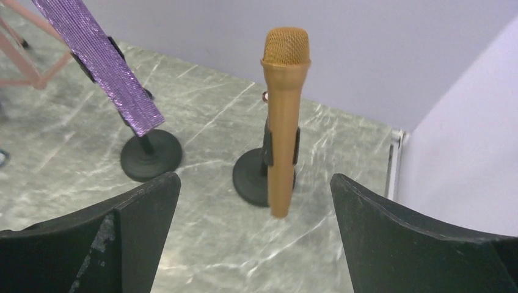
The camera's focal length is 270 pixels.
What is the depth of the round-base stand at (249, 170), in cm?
50.9
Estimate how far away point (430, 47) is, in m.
0.427
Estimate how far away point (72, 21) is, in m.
0.274
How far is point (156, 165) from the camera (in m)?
0.472
